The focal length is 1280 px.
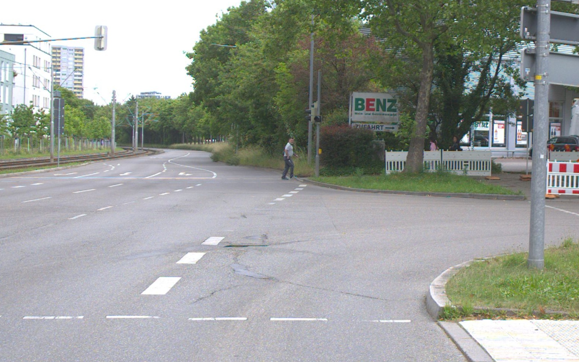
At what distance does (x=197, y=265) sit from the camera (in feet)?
50.9

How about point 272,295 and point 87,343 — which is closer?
point 87,343

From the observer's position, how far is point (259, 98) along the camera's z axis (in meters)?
71.1

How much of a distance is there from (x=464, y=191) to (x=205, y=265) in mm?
23372

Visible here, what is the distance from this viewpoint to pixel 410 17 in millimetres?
45077

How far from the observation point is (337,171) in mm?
53308

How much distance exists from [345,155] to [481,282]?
40.6m

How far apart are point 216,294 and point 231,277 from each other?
1.40 m

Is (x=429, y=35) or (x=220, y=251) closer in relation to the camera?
(x=220, y=251)

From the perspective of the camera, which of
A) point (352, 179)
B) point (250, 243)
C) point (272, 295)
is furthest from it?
point (352, 179)

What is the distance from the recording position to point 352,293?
13.1 metres

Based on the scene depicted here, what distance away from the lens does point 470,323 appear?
10.9 m

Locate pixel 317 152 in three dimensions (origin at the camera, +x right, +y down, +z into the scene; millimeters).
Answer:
(1334, -1392, 62321)

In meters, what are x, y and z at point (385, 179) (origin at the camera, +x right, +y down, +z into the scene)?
(3.44, -0.04, 46.06)

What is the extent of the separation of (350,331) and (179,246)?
7748 mm

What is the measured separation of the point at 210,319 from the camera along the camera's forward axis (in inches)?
440

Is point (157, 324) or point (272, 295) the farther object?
point (272, 295)

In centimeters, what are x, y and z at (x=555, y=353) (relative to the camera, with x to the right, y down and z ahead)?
(194, 125, 935)

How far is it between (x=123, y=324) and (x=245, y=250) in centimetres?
722

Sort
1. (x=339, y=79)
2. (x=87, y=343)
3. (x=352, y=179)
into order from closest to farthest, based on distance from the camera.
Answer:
(x=87, y=343) → (x=352, y=179) → (x=339, y=79)

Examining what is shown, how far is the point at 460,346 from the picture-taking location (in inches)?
387

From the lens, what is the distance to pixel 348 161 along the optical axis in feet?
175

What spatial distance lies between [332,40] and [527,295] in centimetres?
4690
